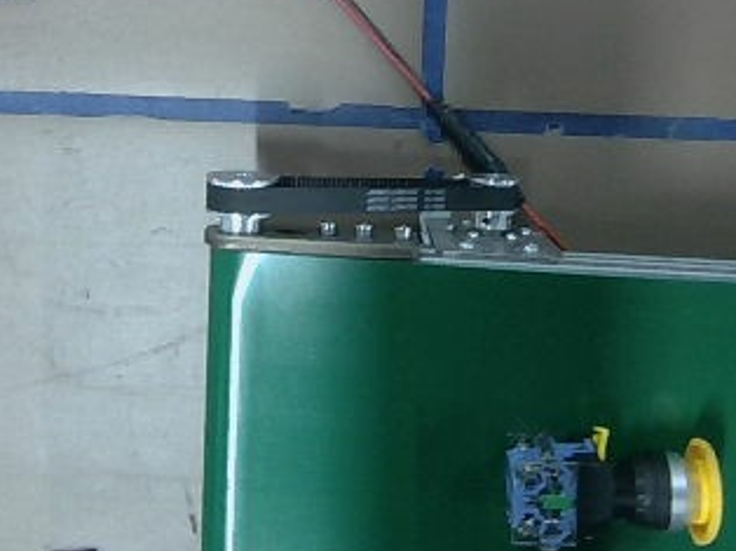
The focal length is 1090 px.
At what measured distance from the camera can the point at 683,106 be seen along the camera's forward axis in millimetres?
470

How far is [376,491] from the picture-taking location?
435mm

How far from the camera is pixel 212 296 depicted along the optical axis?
0.418 meters

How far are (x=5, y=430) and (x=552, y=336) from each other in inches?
10.08

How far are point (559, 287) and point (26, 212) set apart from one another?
23.4cm

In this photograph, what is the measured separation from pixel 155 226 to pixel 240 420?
105 millimetres

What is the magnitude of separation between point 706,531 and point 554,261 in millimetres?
121

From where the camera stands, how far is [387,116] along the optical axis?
46.9cm

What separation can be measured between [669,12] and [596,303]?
136 millimetres

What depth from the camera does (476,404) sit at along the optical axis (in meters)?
0.427

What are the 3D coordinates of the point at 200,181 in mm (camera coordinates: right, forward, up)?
(-74, 476, 41)

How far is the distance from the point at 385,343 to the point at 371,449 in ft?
0.141

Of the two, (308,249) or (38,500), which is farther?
(38,500)

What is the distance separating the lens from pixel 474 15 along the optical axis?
18.03 inches

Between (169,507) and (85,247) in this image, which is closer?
(85,247)

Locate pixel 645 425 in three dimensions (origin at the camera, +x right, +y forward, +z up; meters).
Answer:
(0.107, 0.431, -0.058)

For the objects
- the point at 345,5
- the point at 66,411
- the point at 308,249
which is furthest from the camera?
the point at 66,411

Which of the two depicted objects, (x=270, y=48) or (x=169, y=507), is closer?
(x=270, y=48)

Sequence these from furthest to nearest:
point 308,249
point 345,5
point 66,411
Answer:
point 66,411, point 345,5, point 308,249

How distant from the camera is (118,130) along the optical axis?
46.9 cm

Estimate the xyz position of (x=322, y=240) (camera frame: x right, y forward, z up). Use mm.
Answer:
(-17, 411, 13)

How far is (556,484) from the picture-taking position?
43.0 cm

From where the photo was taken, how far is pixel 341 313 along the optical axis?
0.417m
